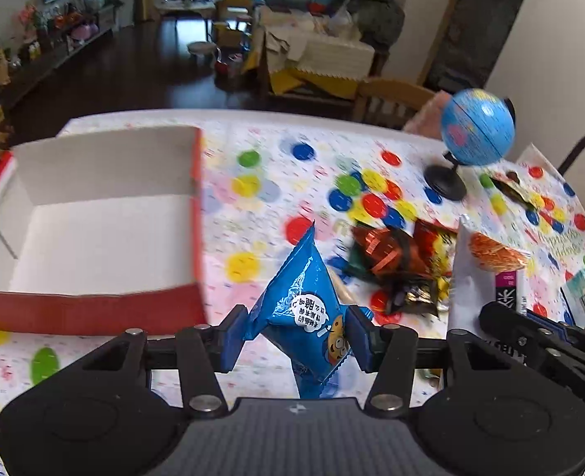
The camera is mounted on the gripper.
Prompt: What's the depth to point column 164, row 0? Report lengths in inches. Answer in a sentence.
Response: From where the picture was taken, point column 164, row 0 is about 99.1 inches away.

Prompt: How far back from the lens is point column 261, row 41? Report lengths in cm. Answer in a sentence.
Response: Point column 261, row 41 sits 167.8 centimetres from the camera.

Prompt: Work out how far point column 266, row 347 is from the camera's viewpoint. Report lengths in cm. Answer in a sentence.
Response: The z-distance from the camera to point column 266, row 347 is 29.9 centimetres.

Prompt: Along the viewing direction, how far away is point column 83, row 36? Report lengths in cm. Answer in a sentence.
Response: Relative to the camera, point column 83, row 36 sits at a depth of 223.3 centimetres.

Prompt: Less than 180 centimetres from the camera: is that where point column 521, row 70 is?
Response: Yes

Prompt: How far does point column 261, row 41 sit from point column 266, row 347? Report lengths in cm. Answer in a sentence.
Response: A string stretched from point column 266, row 347 to point column 261, row 41 would measure 194.6 centimetres.

